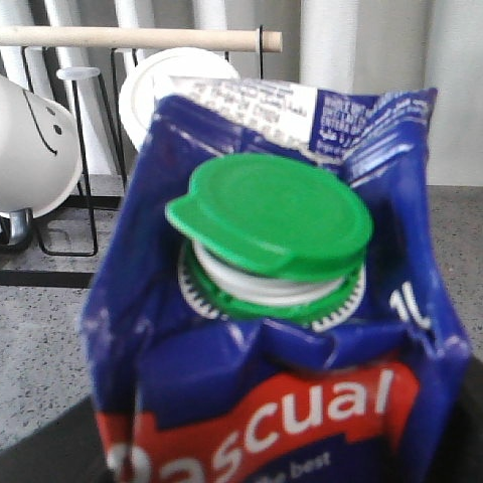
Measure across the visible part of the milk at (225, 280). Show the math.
Actual size ≈ 4.7 cm
Edges: (95, 280), (442, 280)
Apparent size = 442 - 95 = 347 px
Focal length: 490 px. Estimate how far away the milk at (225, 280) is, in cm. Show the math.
Depth = focal length * actual size / apparent size = 490 * 4.7 / 347 = 6.6 cm
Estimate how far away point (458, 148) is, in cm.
53.1
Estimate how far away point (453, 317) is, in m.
0.067
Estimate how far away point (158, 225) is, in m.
0.078
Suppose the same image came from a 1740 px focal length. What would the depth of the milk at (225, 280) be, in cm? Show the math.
Depth = focal length * actual size / apparent size = 1740 * 4.7 / 347 = 23.6 cm
